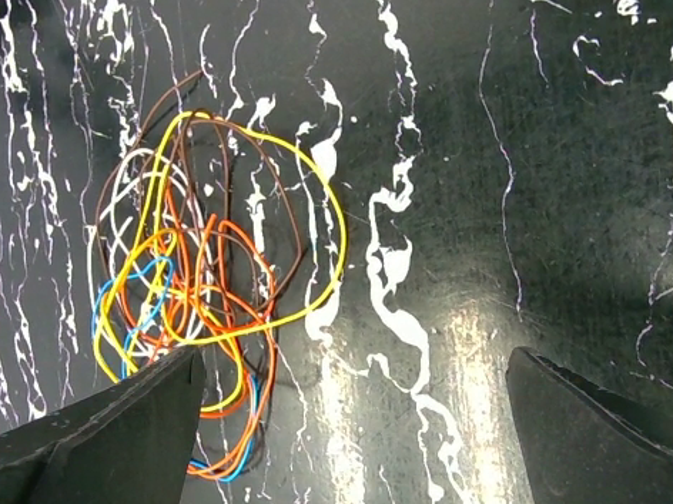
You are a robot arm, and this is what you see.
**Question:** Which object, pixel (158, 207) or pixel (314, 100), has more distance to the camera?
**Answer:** pixel (158, 207)

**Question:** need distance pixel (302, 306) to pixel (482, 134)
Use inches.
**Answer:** 4.5

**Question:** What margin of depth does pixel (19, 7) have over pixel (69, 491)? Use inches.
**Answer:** 13.9

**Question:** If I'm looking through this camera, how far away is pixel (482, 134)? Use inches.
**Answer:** 8.6

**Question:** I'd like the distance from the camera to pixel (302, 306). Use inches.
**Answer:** 10.6

